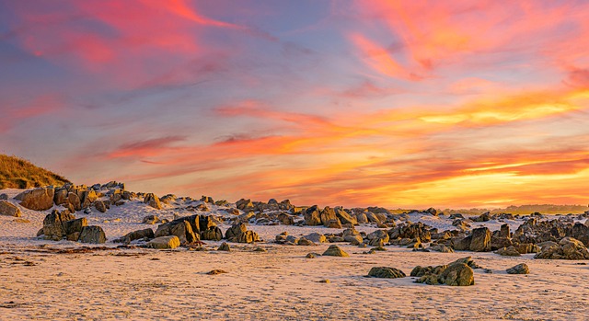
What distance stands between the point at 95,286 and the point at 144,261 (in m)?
7.23

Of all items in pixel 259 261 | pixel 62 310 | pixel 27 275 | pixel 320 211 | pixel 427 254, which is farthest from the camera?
pixel 320 211

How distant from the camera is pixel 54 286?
54.8ft

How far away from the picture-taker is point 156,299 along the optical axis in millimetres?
14961

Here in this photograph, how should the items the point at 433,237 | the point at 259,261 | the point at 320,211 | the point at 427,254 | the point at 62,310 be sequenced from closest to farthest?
the point at 62,310
the point at 259,261
the point at 427,254
the point at 433,237
the point at 320,211

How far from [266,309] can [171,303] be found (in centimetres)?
280

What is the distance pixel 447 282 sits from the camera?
17906 millimetres

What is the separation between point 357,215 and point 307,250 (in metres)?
26.3

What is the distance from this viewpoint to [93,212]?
47.3 metres

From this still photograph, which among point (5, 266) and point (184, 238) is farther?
point (184, 238)

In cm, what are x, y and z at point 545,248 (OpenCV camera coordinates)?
(1490, 525, 3050)

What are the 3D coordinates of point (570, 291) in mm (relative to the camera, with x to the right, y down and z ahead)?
(9361, 4438, 17438)

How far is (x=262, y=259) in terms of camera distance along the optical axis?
26.0m

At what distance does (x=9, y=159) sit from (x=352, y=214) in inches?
1750

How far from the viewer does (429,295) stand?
16.0 metres

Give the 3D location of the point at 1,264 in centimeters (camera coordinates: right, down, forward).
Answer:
(-1230, 436, 2155)

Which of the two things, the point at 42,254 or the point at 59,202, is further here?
the point at 59,202

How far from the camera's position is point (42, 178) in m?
67.2

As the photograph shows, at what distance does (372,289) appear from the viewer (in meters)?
17.2

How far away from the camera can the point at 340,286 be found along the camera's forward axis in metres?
17.7

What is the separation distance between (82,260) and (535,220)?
1970 inches

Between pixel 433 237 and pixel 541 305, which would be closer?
pixel 541 305

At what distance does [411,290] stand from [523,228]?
1449 inches
